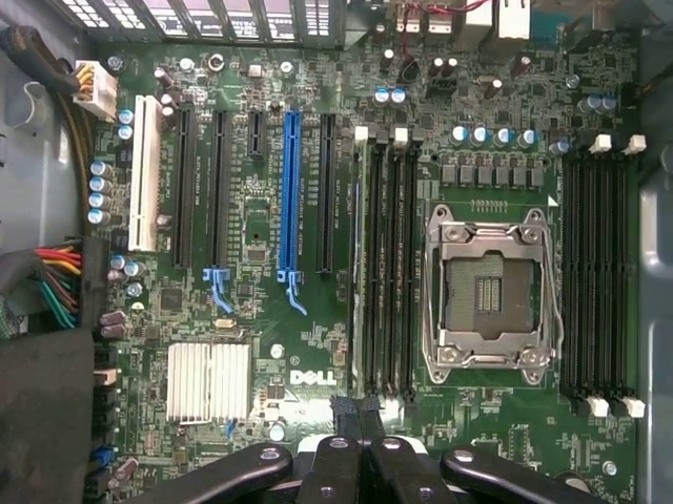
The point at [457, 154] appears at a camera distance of 24.8 centimeters.
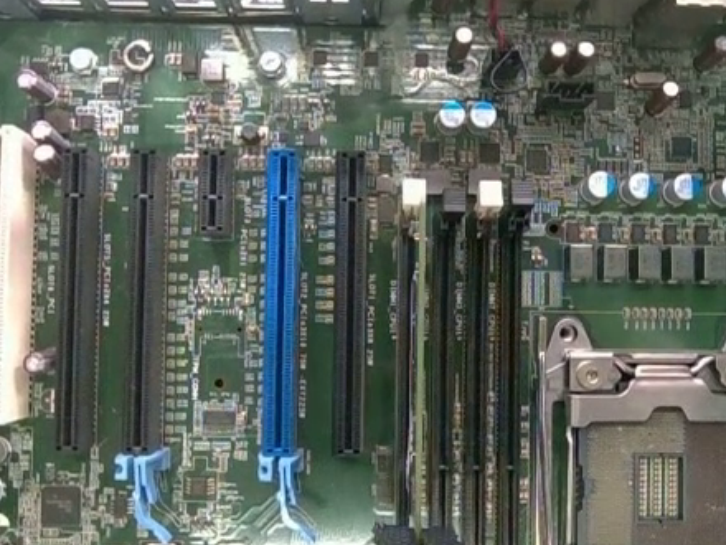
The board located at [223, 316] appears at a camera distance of 20.4 centimeters.
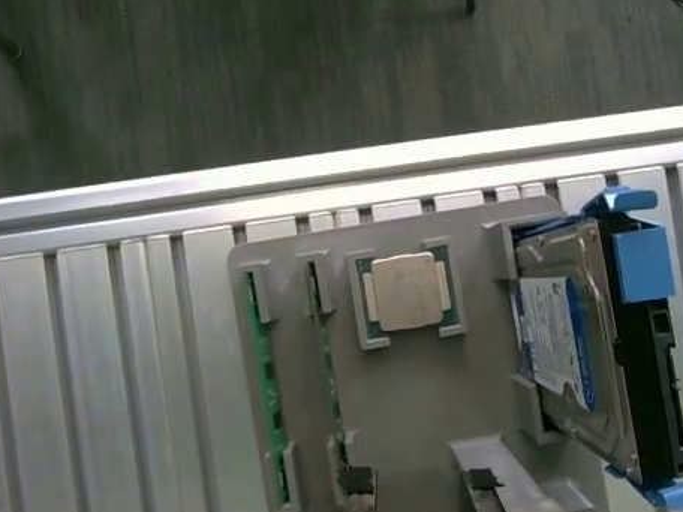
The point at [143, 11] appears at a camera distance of 126.6 centimeters.
